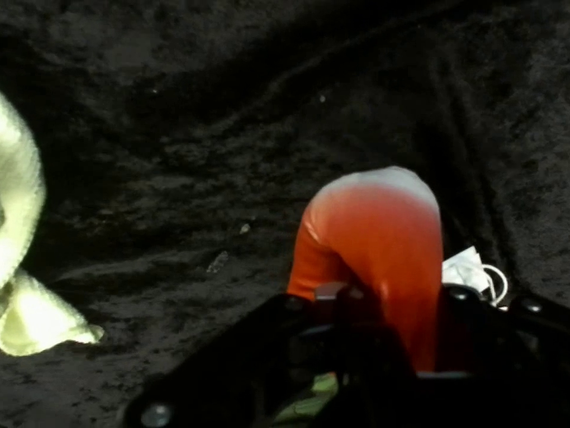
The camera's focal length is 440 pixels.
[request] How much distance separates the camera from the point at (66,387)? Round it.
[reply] approx. 26 cm
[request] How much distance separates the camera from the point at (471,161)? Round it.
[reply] approx. 17 cm
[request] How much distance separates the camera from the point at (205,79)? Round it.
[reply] approx. 17 cm
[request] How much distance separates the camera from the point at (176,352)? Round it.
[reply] approx. 24 cm
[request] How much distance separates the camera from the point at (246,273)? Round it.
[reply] approx. 21 cm
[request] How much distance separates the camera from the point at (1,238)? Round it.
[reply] approx. 16 cm
